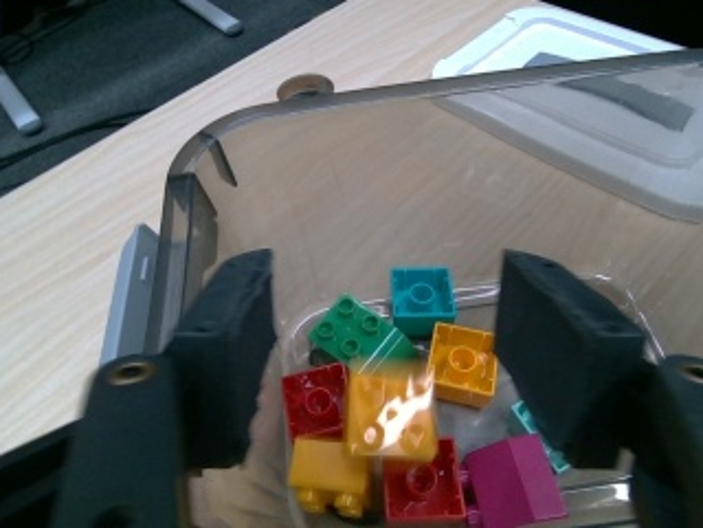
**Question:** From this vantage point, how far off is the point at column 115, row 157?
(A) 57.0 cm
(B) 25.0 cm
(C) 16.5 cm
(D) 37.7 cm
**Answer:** D

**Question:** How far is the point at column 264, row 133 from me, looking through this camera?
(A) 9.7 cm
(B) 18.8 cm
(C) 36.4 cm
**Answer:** B

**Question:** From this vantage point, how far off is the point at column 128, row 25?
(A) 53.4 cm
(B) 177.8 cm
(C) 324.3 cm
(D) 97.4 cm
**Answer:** B

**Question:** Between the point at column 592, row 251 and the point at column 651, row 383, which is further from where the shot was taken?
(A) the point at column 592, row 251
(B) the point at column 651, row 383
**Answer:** A

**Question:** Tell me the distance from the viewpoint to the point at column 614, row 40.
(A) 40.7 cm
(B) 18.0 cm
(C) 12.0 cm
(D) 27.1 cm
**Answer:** A

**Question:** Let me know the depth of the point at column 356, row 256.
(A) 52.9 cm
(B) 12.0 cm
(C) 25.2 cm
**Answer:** C

